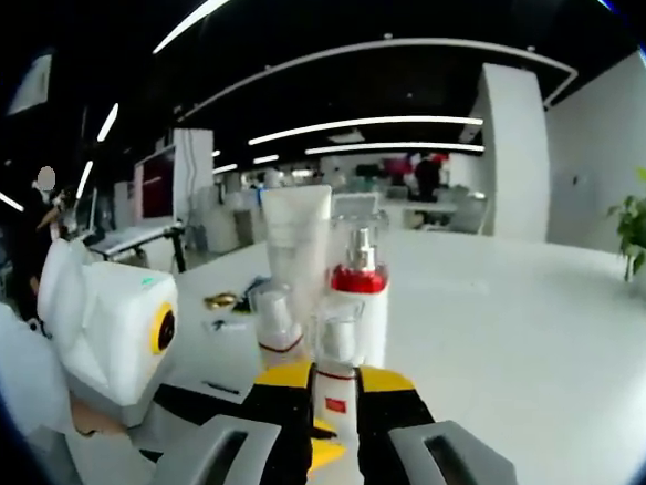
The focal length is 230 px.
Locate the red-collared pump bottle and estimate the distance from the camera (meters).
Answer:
[362, 296], 0.147 meters

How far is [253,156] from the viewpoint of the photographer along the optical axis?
458.6 centimetres

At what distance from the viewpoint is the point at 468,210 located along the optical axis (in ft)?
6.058

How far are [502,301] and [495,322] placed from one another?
0.271ft

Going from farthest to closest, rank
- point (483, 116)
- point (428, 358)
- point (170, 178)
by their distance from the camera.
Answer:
point (483, 116), point (170, 178), point (428, 358)

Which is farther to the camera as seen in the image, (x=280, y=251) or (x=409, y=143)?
(x=409, y=143)

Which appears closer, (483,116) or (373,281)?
(373,281)

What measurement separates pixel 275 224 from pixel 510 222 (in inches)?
110.01

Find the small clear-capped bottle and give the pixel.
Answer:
(336, 361)

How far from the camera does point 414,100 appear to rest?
324.7 cm

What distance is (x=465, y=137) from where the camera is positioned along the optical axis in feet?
10.637

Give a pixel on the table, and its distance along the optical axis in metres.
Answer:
(522, 344), 0.200 metres

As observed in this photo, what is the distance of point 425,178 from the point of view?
12.143ft

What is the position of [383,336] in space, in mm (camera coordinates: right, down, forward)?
(44, 69, 159)

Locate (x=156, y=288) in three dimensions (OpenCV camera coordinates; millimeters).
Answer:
(-78, 20, 88)

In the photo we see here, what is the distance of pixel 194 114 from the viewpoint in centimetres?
335.8

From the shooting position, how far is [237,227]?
347.9 cm

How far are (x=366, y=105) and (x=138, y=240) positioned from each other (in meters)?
4.187

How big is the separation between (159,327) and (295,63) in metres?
3.138

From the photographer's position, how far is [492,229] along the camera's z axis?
2129 mm
